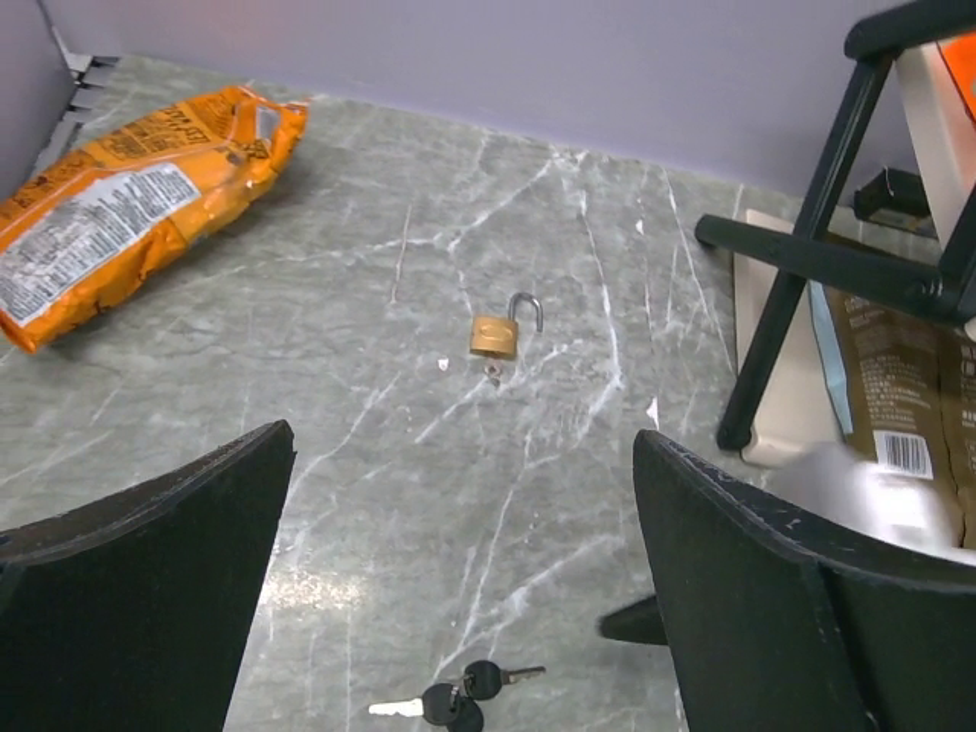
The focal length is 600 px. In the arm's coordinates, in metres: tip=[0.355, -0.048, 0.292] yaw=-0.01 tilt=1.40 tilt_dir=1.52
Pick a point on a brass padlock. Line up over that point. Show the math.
Brass padlock: at (493, 334)
Where the gripper would land: (380, 602)
Gap right in the picture ≈ 0.068 m
Gap up in the picture ≈ 0.205 m
Picture right, in the arm's axes = (cos(yaw), sin(yaw)) = (cos(-0.01), sin(-0.01)) = (1.000, -0.010)
Picture up, in the arm's axes = (-sin(yaw), cos(yaw)) = (0.010, 1.000)
Move = gap right × picture right + gap up × picture up = 0.068 × (1.000, -0.010) + 0.205 × (0.010, 1.000) = (0.070, 0.204) m
New position = tip + move = (0.355, -0.048) + (0.070, 0.204) = (0.425, 0.156) m
Length of the move = √(0.070² + 0.204²) = 0.216 m
Lined up before moving (within 0.02 m)? 0.216 ≥ 0.02, so no
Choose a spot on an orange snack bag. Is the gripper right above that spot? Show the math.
Orange snack bag: at (124, 205)
Where the gripper would land: (380, 602)
Gap right in the picture ≈ -0.204 m
Gap up in the picture ≈ 0.237 m
Picture right, in the arm's axes = (cos(yaw), sin(yaw)) = (cos(-0.01), sin(-0.01)) = (1.000, -0.010)
Picture up, in the arm's axes = (-sin(yaw), cos(yaw)) = (0.010, 1.000)
Move = gap right × picture right + gap up × picture up = -0.204 × (1.000, -0.010) + 0.237 × (0.010, 1.000) = (-0.202, 0.239) m
New position = tip + move = (0.355, -0.048) + (-0.202, 0.239) = (0.153, 0.191) m
Length of the move = √((-0.202)² + 0.239²) = 0.313 m
Lined up (within 0.02 m)? 0.313 ≥ 0.02, so no
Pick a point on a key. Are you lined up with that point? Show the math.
Key: at (485, 679)
Where the gripper would land: (380, 602)
Gap right in the picture ≈ 0.069 m
Gap up in the picture ≈ -0.043 m
Picture right, in the arm's axes = (cos(yaw), sin(yaw)) = (cos(-0.01), sin(-0.01)) = (1.000, -0.010)
Picture up, in the arm's axes = (-sin(yaw), cos(yaw)) = (0.010, 1.000)
Move = gap right × picture right + gap up × picture up = 0.069 × (1.000, -0.010) + (-0.043) × (0.010, 1.000) = (0.069, -0.044) m
New position = tip + move = (0.355, -0.048) + (0.069, -0.044) = (0.424, -0.092) m
Length of the move = √(0.069² + (-0.044)²) = 0.082 m
Lined up (within 0.02 m)? 0.082 ≥ 0.02, so no
